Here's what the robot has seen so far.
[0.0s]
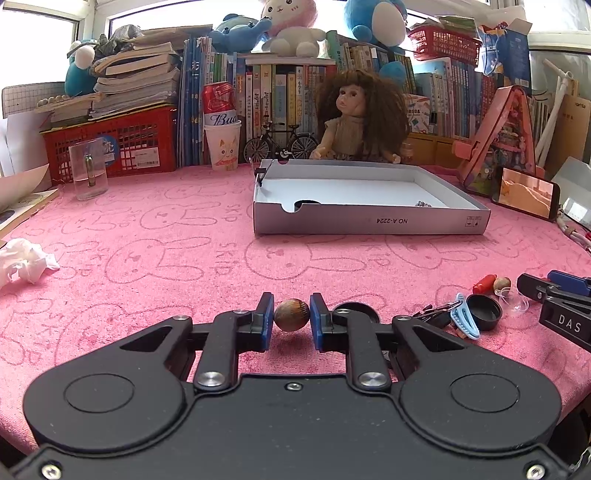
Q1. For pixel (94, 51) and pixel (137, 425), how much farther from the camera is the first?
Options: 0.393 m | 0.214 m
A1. 0.393 m

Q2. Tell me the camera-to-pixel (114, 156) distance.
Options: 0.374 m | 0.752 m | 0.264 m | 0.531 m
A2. 0.531 m

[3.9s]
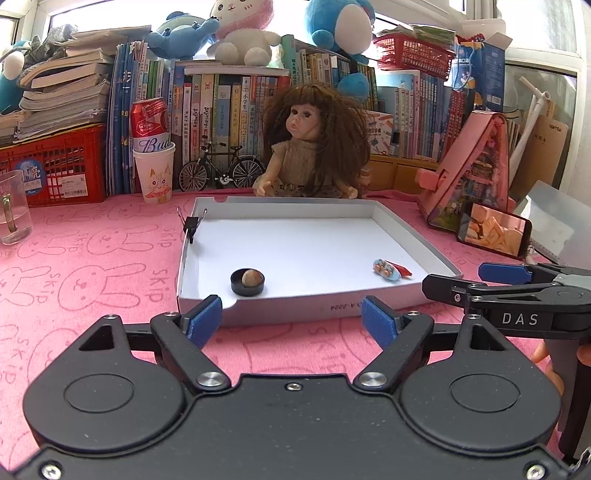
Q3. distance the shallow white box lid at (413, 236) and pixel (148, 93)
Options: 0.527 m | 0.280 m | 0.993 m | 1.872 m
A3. 0.527 m

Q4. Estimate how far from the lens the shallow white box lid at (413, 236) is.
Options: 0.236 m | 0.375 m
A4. 0.375 m

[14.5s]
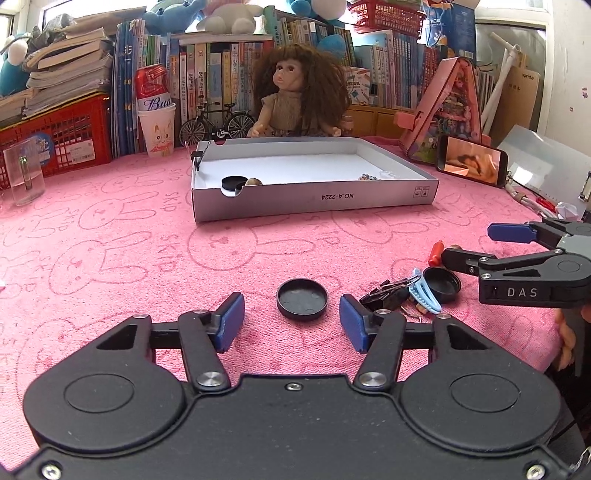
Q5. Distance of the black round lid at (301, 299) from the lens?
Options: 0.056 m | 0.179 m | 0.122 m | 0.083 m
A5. 0.179 m

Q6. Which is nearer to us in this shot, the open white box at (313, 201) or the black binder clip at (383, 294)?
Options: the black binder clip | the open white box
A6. the black binder clip

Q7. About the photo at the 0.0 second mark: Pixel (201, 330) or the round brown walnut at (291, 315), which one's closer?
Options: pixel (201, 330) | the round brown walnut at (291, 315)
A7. pixel (201, 330)

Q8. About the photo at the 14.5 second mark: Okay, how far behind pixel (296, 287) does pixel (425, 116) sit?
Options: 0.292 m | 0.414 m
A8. 0.292 m

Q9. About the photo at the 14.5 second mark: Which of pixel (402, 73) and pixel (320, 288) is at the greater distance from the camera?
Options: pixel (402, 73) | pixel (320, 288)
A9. pixel (402, 73)

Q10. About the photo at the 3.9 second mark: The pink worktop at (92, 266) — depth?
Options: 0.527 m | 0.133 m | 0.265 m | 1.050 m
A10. 0.265 m

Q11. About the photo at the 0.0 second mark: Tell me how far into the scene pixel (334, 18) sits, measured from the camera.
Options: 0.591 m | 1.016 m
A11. 0.591 m

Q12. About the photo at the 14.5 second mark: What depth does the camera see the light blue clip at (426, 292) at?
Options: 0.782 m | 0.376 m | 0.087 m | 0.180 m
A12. 0.180 m

